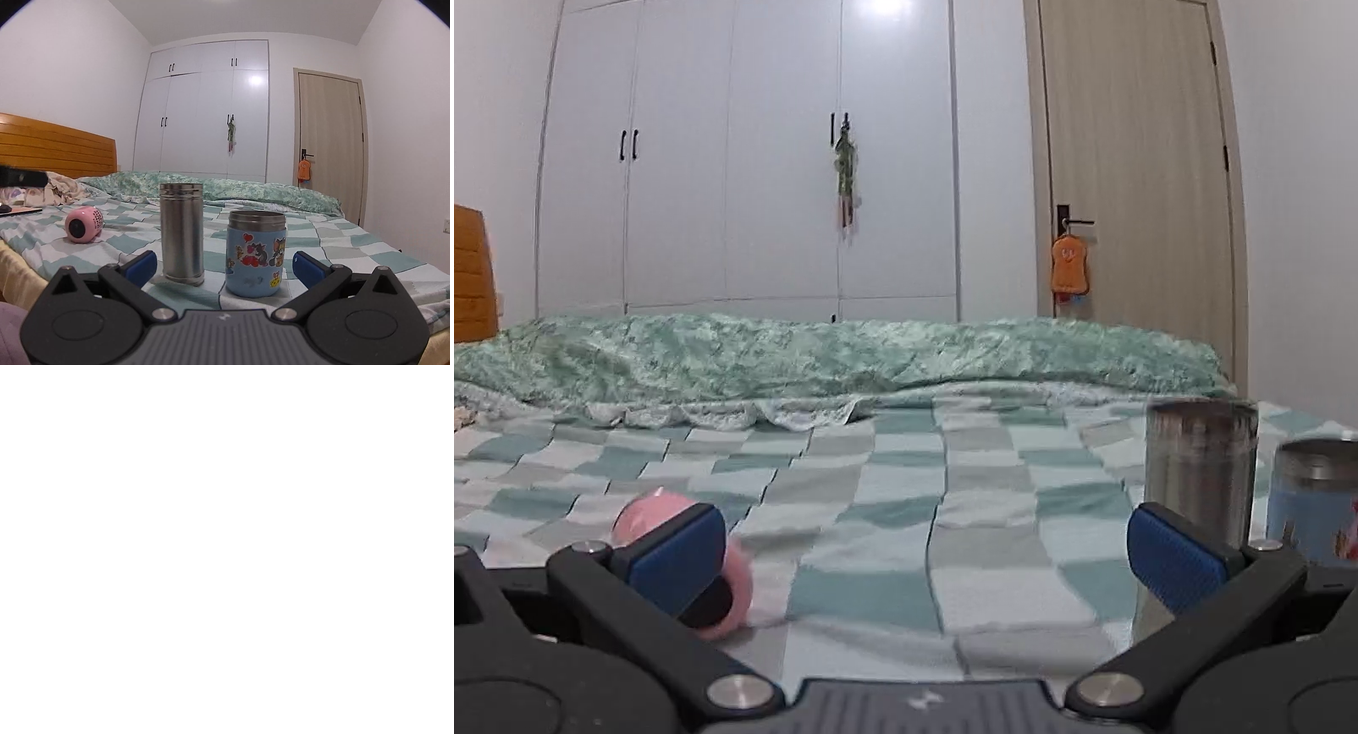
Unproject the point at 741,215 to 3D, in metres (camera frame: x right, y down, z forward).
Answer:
(-0.634, -0.575, 2.327)

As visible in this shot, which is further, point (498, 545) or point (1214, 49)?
point (1214, 49)

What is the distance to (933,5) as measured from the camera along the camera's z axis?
2.278 meters

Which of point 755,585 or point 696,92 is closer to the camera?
point 755,585

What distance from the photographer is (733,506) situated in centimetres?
63.4

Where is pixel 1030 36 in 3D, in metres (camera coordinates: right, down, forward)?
(0.497, -1.347, 2.301)

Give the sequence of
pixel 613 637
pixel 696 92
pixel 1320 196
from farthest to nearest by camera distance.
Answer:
pixel 696 92, pixel 1320 196, pixel 613 637

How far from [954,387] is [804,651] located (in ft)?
2.668

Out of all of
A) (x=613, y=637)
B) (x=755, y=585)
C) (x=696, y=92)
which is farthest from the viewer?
(x=696, y=92)

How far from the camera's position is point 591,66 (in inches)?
88.72

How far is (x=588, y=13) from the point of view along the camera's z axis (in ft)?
7.306

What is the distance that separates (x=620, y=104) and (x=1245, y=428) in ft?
8.692

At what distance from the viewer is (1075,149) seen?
234.6 centimetres

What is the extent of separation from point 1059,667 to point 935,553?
202mm

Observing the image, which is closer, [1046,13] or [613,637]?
[613,637]

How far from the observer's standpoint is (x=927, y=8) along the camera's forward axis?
7.473 ft

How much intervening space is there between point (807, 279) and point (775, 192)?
1.186 ft

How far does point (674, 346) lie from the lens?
50.91 inches

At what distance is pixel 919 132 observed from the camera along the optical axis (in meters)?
2.321

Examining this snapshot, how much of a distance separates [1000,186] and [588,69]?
183.1 centimetres

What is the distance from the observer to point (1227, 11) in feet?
7.527

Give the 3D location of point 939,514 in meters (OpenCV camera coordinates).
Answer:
(0.032, 0.143, 0.602)

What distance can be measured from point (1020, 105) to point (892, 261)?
0.810m
